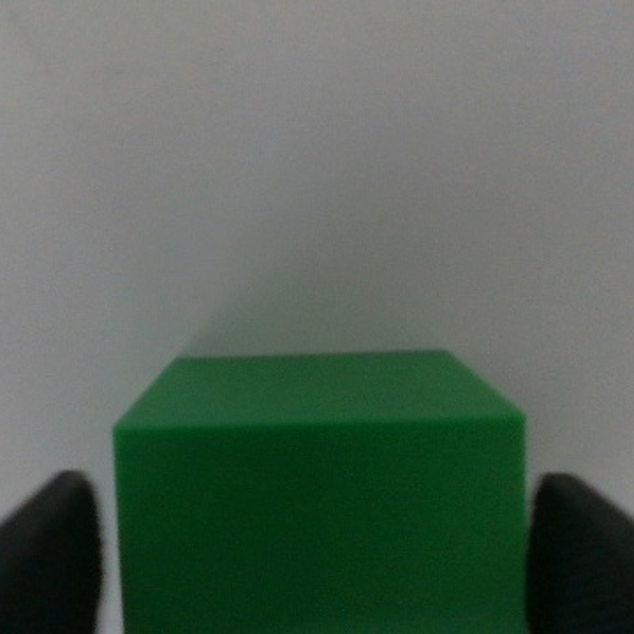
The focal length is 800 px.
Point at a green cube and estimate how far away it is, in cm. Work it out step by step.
Position in the image: (319, 469)
Opposite edges: (117, 495), (524, 490)
Size in the image = √((524 - 117)² + (495 - 490)²) = 407 px
True size ≈ 5.5 cm
Depth = focal length · true size / size in the image = 800 · 5.5 / 407 = 10.8 cm
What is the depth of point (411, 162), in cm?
15.3
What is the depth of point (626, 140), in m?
0.152
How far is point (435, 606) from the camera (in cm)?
10.7
